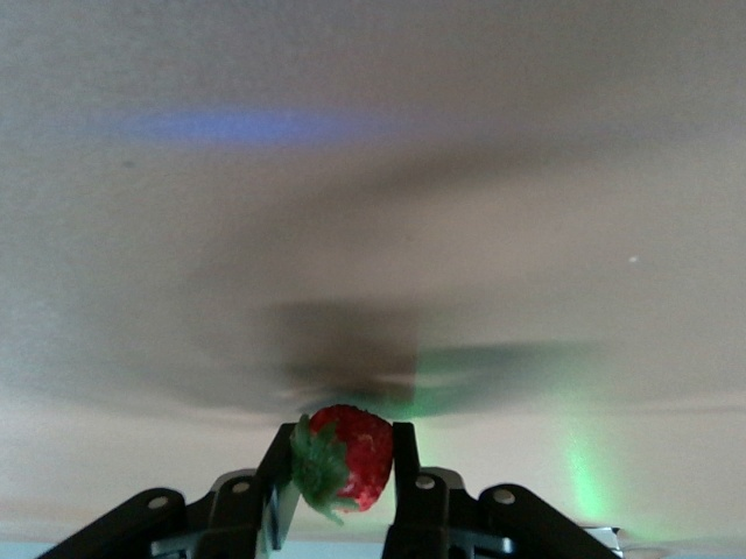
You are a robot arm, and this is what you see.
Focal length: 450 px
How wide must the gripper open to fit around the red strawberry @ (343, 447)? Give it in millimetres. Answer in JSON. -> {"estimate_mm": 29}
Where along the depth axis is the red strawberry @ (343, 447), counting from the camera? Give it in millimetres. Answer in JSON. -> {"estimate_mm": 126}
